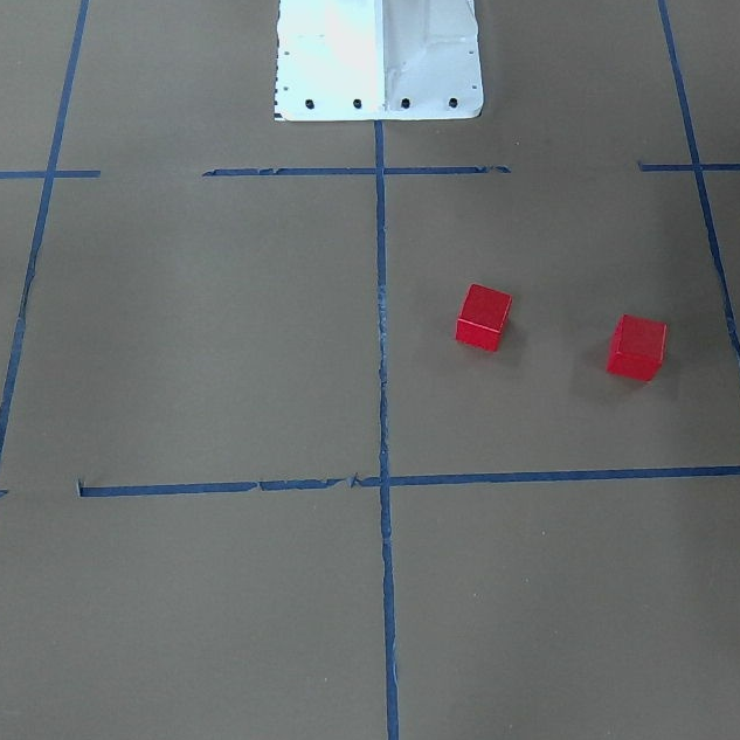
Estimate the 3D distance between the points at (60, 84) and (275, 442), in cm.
56.8
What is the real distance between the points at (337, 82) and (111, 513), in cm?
59.4
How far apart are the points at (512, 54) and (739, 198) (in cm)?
35.6
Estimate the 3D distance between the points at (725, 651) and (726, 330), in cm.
35.7
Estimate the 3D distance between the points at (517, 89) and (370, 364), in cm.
44.3
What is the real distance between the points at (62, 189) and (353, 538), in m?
0.554
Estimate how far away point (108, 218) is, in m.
0.955
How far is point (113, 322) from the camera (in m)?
0.894
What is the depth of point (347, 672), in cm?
75.8
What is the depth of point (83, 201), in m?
0.961
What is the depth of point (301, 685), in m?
0.751
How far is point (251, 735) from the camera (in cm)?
73.2
